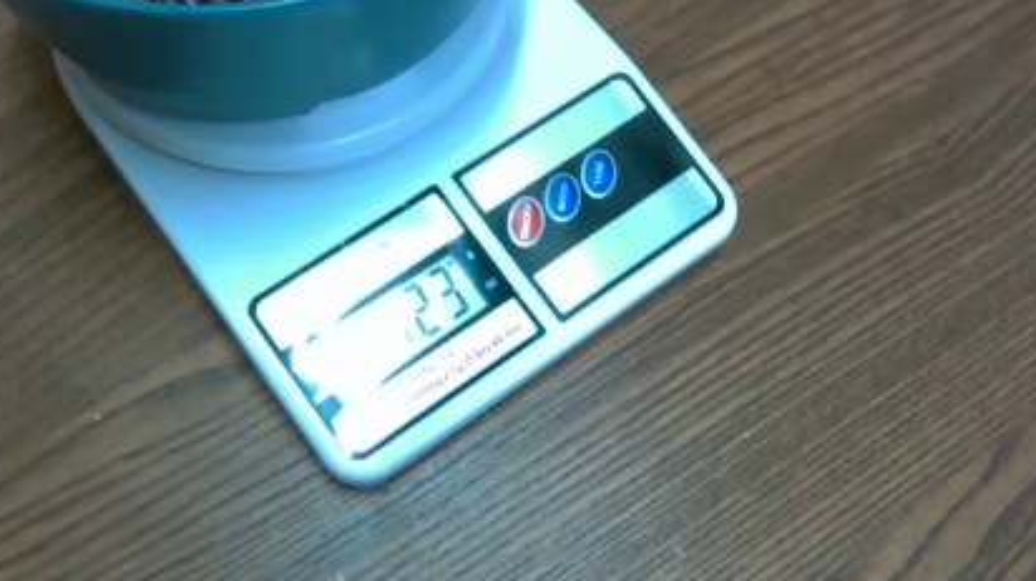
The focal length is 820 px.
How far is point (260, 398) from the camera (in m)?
0.25
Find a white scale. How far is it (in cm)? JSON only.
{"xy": [421, 232], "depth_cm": 24.2}
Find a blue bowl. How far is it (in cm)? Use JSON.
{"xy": [257, 59], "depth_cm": 18.4}
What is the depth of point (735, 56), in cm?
28.9
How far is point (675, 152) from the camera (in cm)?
25.6
